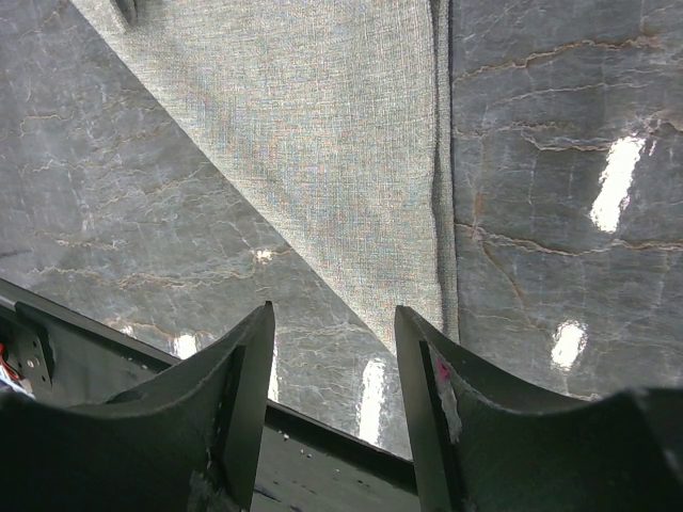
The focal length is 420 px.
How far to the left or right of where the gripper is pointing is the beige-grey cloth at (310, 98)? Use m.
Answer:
0.011 to the left
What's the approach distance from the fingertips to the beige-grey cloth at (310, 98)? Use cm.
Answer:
9.6
